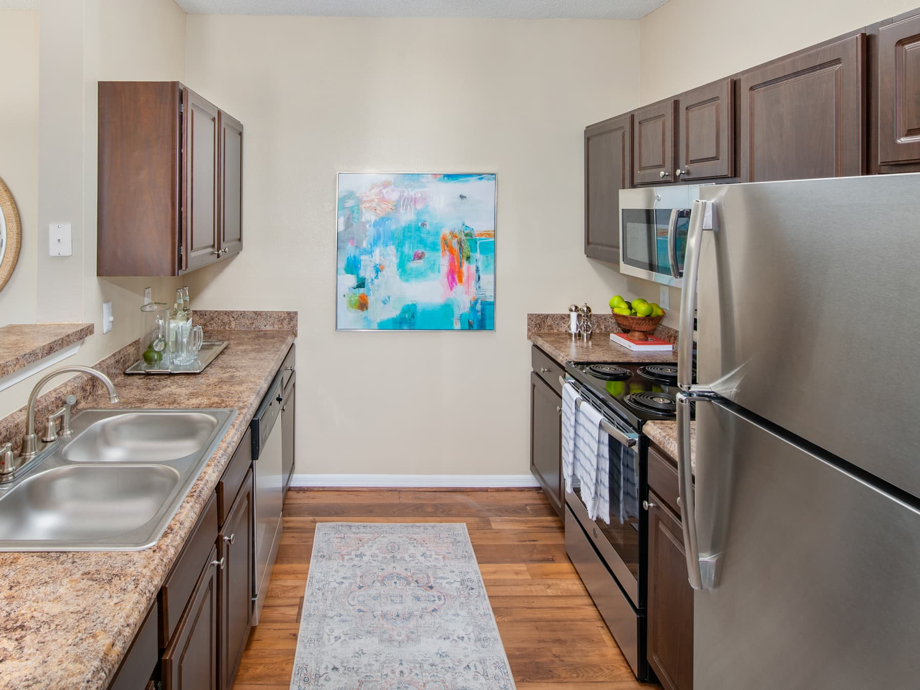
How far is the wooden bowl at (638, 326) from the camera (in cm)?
365.2
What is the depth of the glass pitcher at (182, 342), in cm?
300.0
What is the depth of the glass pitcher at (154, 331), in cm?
306.2
